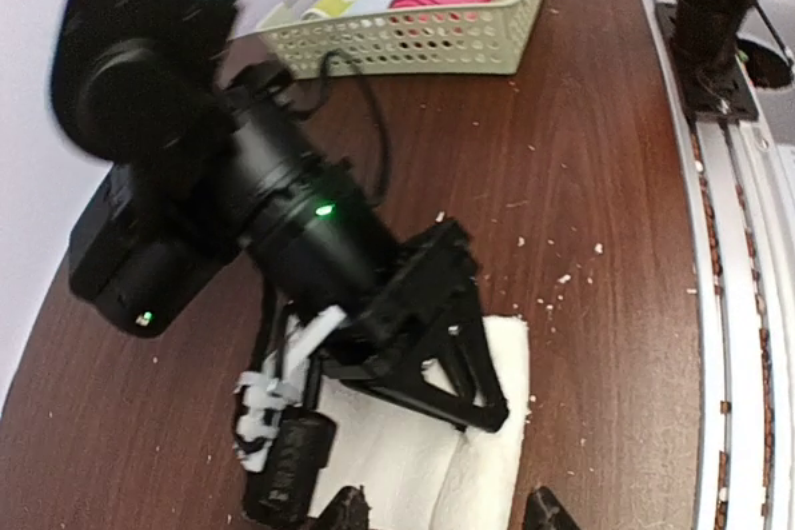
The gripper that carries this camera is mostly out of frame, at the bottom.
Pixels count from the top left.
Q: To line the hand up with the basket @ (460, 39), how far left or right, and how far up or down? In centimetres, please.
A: Right 1.6cm, up 13.2cm.
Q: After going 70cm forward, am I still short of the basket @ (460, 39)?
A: Nope.
